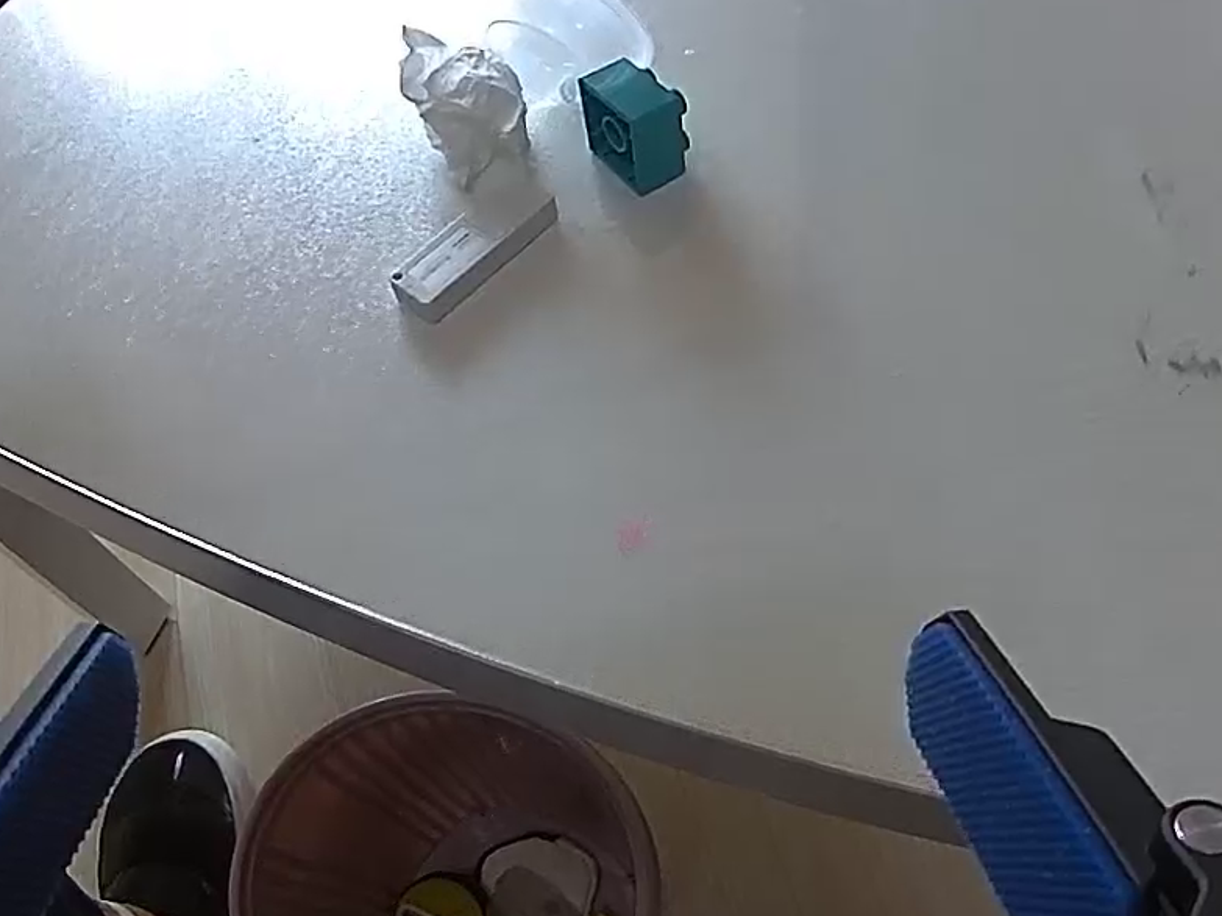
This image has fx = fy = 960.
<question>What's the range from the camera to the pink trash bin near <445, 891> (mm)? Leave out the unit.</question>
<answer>557</answer>
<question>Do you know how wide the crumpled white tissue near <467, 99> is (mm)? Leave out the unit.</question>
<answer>36</answer>
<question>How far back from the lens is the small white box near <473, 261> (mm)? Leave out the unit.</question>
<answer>294</answer>
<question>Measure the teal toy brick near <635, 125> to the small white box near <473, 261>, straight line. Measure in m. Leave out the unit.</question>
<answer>0.065</answer>
